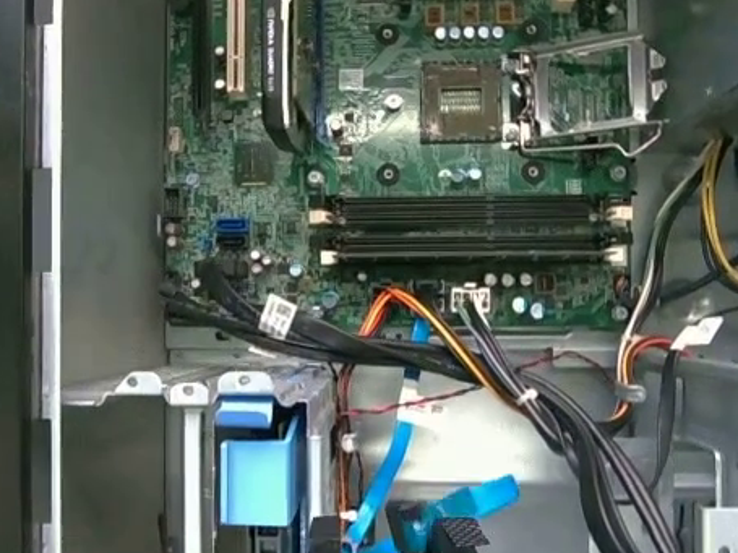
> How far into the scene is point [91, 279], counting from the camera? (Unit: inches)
Roughly 9.7 in.
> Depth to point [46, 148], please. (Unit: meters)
0.193 m, roughly.
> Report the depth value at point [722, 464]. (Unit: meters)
About 0.241 m from the camera.
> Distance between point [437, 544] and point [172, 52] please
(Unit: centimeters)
Around 29.9 cm, point to point.
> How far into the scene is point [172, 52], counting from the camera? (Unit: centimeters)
Close to 34.9 cm.
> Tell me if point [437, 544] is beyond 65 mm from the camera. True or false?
true
